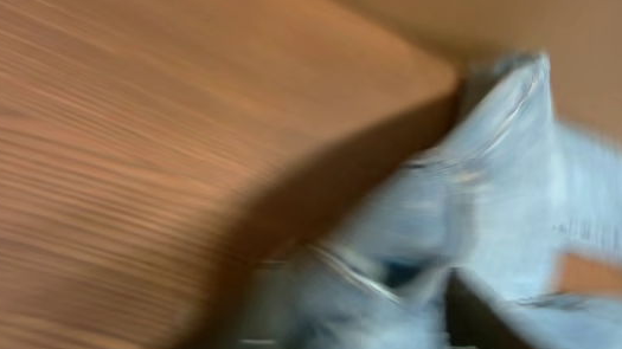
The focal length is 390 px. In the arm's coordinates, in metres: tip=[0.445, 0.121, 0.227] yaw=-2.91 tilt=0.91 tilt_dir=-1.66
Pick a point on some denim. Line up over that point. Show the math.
Denim: pixel (528, 191)
Going straight down, the gripper lands at: (245, 295)
Gap right in the picture ≈ 0.291 m
Gap up in the picture ≈ 0.111 m
Picture right, in the arm's axes = (cos(yaw), sin(yaw)) = (cos(-2.91), sin(-2.91)) = (-0.973, -0.230)
Picture up, in the arm's axes = (-sin(yaw), cos(yaw)) = (0.230, -0.973)
Move = gap right · picture right + gap up · picture up = 0.291 · (-0.973, -0.230) + 0.111 · (0.230, -0.973) = (-0.258, -0.175) m
Target = tip + move = (0.445, 0.121) + (-0.258, -0.175) = (0.187, -0.054) m
Distance to move = √((-0.258)² + (-0.175)²) = 0.312 m
Lined up before moving (within 0.02 m)? 0.312 ≥ 0.02, so no
